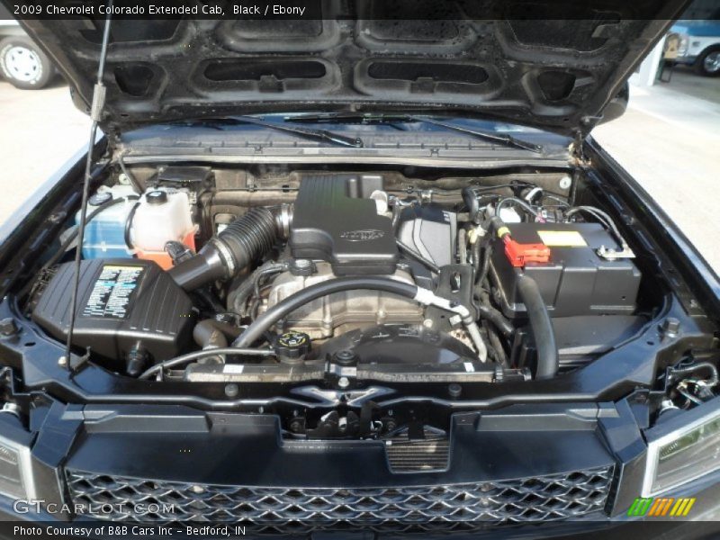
- checking depth order, the red battery terminal cover located at (525, 252) or the spot at pixel (238, 118) nearer the camera?
= red battery terminal cover located at (525, 252)
- Find the real distance, not the image one, between the red battery terminal cover located at (525, 252) and the black air intake hose located at (234, 247). [m]
= 0.59
- Is the black air intake hose located at (234, 247) set back farther from the camera than the spot at pixel (516, 452)? Answer yes or no.
= Yes.
- Verify: the car battery has smaller depth from the camera than the spot at pixel (319, 146). Answer yes or no.
= Yes.
- The radiator hose located at (360, 285) — depth, in m?
= 1.52
- From where this photo was taken, how far away is the spot at pixel (362, 26), in m?
= 1.67
